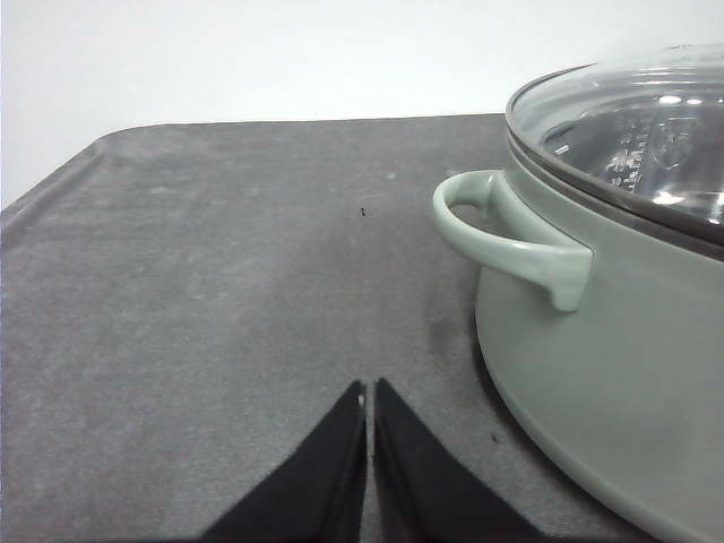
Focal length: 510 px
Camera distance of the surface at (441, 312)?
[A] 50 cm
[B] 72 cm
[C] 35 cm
[C] 35 cm
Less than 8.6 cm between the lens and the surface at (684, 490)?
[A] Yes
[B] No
[B] No
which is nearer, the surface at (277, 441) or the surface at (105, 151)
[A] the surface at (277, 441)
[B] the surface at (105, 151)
[A] the surface at (277, 441)
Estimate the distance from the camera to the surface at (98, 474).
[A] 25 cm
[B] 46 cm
[A] 25 cm
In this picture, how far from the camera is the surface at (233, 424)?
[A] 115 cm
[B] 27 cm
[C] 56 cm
[B] 27 cm
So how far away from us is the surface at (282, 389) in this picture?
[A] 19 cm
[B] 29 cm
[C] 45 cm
[B] 29 cm
